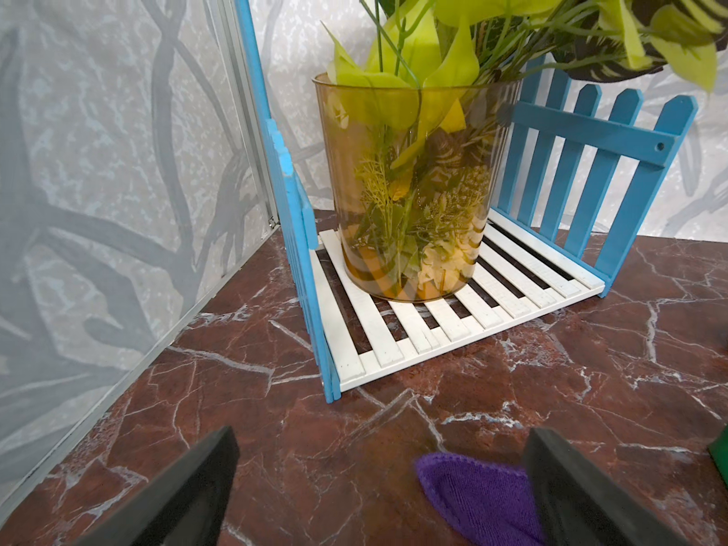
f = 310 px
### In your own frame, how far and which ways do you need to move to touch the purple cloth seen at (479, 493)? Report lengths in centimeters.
5.6 cm to the right, 9.3 cm down and 3.8 cm forward.

